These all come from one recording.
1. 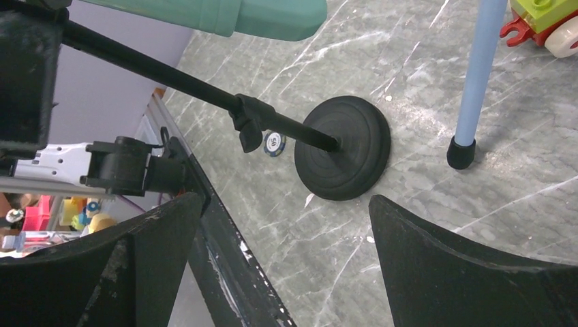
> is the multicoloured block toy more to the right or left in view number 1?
Right
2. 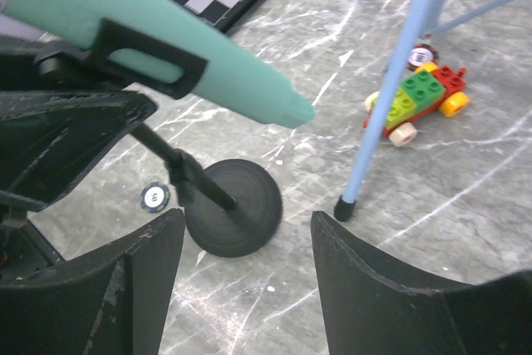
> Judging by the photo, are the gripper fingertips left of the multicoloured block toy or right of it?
Left
